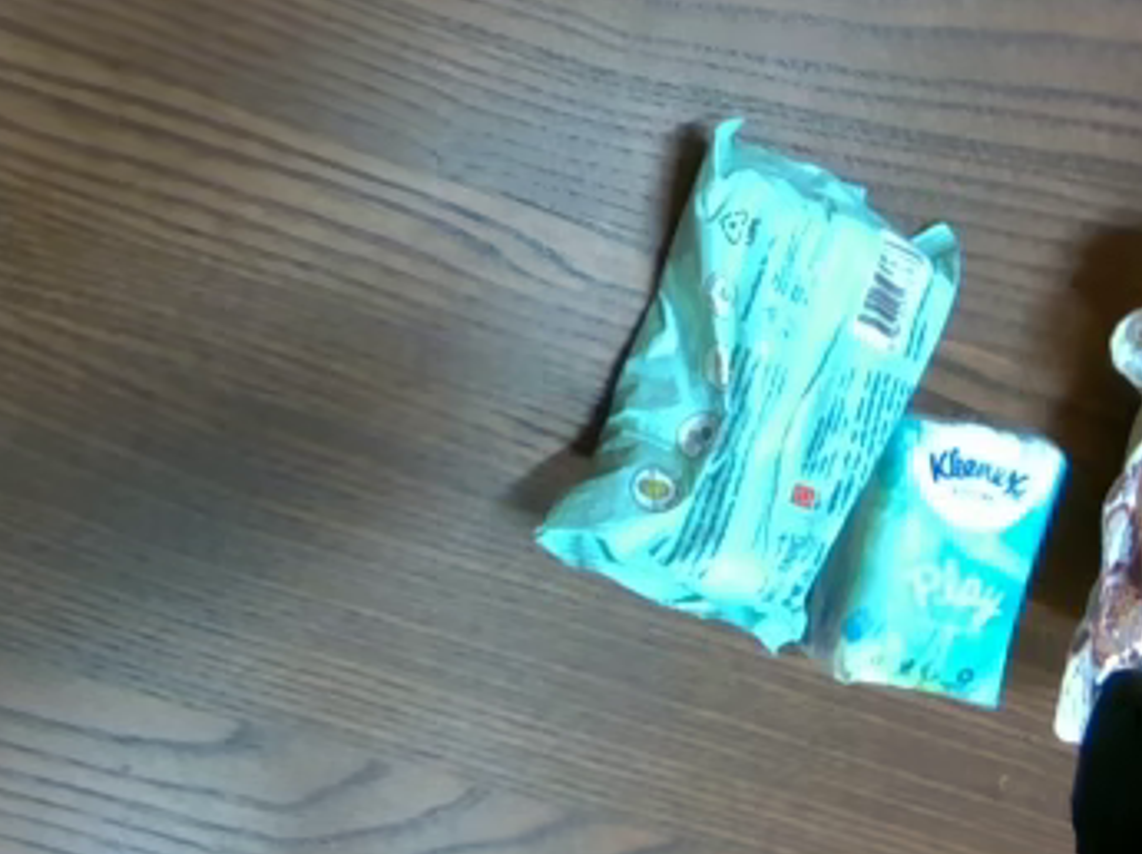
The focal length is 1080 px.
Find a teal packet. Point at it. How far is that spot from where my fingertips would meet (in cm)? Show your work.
Where the fingertips would meet: pixel (431, 738), depth ≈ 9.5 cm
Teal packet: pixel (802, 306), depth ≈ 27.3 cm
Forward = object depth − fingertip depth = 27.3 − 9.5 = 17.8 cm
Right of the fingertips ≈ 9.2 cm
Down from the fingertips ≈ -4.7 cm
Total distance = √(forward² + right² + down²) = √(17.8² + 9.2² + (-4.7)²) = 20.6 cm
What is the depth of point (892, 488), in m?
0.281
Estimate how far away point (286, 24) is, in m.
0.279
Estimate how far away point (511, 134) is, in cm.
28.7
